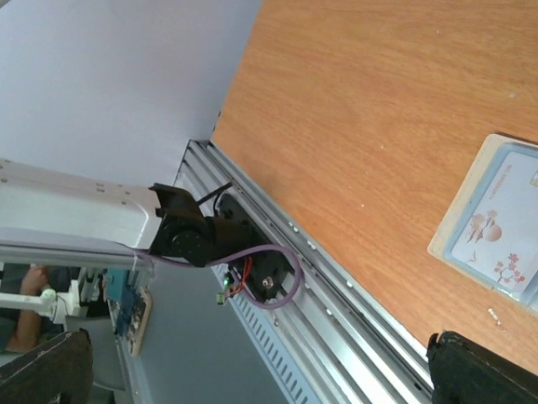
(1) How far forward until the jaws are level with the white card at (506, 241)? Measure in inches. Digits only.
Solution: 6.0
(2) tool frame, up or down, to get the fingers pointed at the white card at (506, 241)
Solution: down
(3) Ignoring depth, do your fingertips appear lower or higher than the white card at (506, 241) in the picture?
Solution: lower
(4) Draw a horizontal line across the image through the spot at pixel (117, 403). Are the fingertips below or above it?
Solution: above
